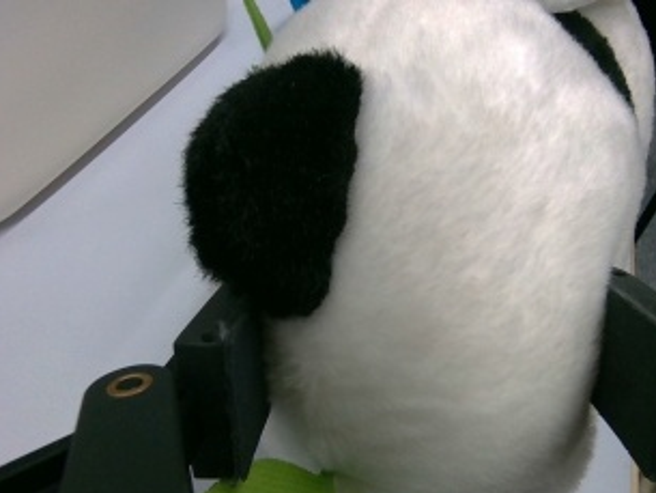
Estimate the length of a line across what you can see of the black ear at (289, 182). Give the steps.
True span ≈ 2.2 cm
Edge pixels: (186, 175), (347, 187)
Span in the image = sqrt((347 - 186)^2 + (187 - 175)^2) = 161 px
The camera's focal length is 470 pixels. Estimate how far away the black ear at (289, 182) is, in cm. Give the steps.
Depth = focal length * true span / span in the image = 470 * 2.2 / 161 = 6.4 cm
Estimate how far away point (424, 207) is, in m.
0.063
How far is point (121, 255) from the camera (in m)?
0.229
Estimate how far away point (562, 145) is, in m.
0.067
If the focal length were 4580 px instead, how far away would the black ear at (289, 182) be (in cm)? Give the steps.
Depth = focal length * true span / span in the image = 4580 * 2.2 / 161 = 62.6 cm
